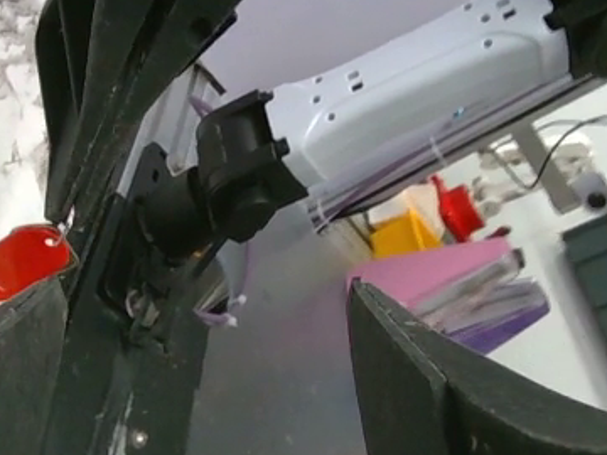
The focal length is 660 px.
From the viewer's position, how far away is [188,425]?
0.48 m

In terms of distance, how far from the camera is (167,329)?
0.50m

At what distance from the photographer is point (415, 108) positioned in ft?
1.47

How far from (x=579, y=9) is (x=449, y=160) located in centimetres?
42.4

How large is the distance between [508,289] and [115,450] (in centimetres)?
56.9

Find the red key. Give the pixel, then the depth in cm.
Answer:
(17,262), 22.6 cm

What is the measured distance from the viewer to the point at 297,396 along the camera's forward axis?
64.2cm

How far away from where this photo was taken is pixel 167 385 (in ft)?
1.58

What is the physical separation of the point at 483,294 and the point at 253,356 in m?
0.36

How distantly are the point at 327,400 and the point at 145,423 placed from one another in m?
0.29

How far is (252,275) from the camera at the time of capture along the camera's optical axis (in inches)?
26.46

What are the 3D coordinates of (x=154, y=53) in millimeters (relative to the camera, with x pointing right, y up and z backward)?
(-48, 56, -207)

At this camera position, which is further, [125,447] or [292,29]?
[292,29]

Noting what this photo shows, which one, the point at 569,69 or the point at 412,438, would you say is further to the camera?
the point at 569,69

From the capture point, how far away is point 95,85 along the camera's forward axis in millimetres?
203

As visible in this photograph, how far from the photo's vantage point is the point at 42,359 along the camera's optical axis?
0.13 meters

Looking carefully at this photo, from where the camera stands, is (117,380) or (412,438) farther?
(117,380)

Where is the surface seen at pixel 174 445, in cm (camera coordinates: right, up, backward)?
(-9.1, -15.3, -45.8)
